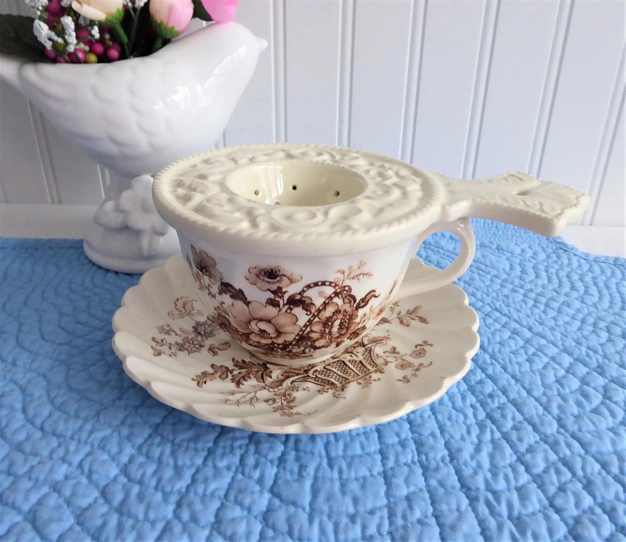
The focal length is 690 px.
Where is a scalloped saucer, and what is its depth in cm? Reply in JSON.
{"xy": [280, 390], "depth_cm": 25.1}
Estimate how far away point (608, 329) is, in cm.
30.8
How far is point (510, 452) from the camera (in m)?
0.237
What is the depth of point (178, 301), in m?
0.299
